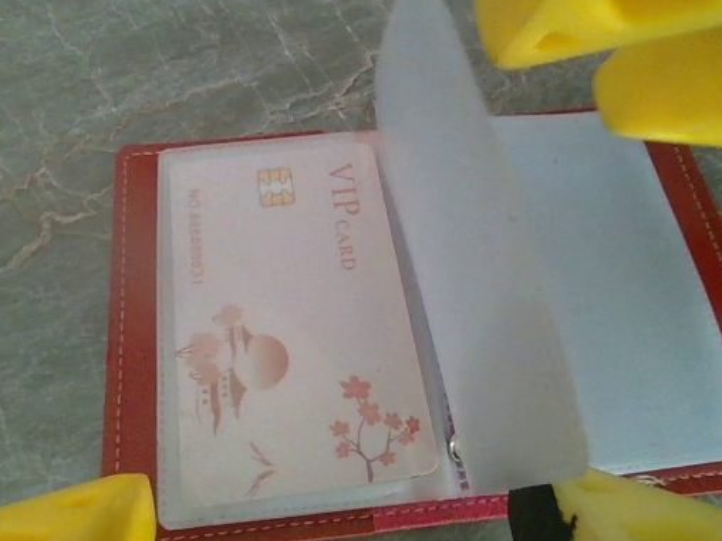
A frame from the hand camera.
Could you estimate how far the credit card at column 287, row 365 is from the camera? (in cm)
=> 12.5cm
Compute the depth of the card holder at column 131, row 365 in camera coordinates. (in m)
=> 0.127m
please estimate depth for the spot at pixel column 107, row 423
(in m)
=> 0.122m
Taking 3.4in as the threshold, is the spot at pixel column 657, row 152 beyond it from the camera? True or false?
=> true
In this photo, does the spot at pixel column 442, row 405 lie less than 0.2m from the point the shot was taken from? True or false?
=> true
